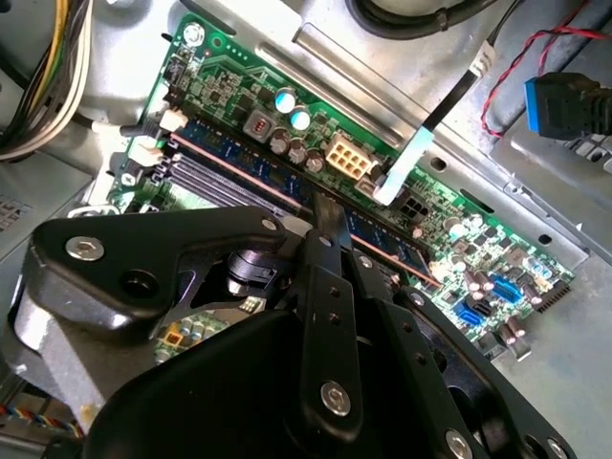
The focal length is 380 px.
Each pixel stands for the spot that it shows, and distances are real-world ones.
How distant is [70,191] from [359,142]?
0.133 m

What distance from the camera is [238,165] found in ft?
0.487

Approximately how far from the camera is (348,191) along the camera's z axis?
0.185m

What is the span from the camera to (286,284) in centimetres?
11.4

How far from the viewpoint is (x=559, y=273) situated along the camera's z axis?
0.714 ft

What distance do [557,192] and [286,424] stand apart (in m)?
0.138

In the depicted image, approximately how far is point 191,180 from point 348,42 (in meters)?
0.093

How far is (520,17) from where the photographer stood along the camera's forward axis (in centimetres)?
15.8

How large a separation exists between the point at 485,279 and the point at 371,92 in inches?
4.70

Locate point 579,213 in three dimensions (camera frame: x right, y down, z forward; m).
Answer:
(0.097, -0.005, 0.132)

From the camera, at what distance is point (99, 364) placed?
0.062m

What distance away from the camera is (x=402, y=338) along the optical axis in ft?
0.280

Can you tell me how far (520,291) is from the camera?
222mm

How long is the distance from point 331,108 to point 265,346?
12.1 cm

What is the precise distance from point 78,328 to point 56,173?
0.138m

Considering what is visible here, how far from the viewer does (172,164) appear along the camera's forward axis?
0.559 ft

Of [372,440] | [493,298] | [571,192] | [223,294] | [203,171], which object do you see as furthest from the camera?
[493,298]

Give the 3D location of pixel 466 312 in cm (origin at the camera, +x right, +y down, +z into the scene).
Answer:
(9.5, 4.9, 22.1)

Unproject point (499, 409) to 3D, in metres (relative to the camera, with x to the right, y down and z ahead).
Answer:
(0.044, 0.041, 0.085)

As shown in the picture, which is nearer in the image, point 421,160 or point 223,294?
point 223,294

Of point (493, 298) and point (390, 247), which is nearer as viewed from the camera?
point (390, 247)

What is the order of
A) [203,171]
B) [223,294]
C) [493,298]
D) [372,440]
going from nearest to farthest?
[372,440]
[223,294]
[203,171]
[493,298]

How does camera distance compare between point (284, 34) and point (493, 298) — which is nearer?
point (284, 34)
